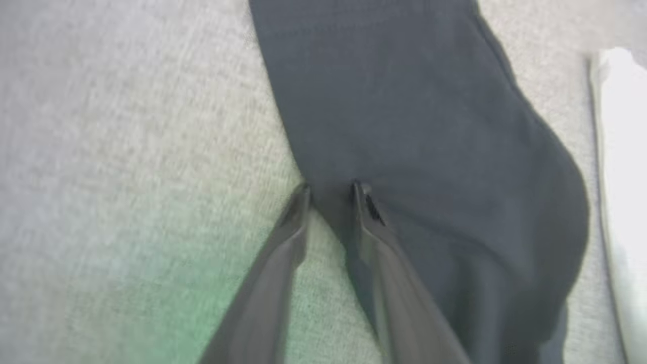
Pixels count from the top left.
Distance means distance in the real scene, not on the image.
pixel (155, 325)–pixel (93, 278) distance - 3.1 centimetres
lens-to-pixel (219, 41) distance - 10.5 centimetres
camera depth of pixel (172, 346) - 9.7 centimetres
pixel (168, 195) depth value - 10.0 centimetres
